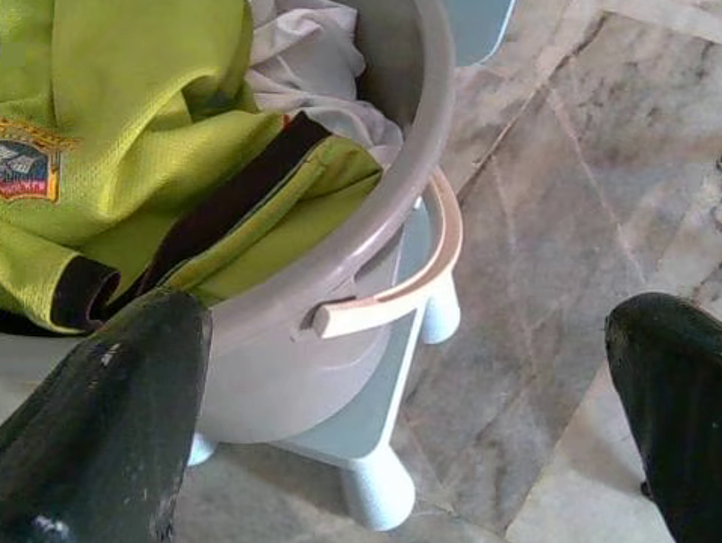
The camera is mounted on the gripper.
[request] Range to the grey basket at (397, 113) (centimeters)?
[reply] 37 centimeters
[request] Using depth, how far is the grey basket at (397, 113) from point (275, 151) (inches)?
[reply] 4 inches
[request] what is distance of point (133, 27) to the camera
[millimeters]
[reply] 293 millimeters
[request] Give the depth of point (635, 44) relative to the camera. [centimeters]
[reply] 109 centimeters
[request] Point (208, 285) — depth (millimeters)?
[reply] 276 millimeters
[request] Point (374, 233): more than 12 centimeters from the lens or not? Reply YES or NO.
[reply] YES
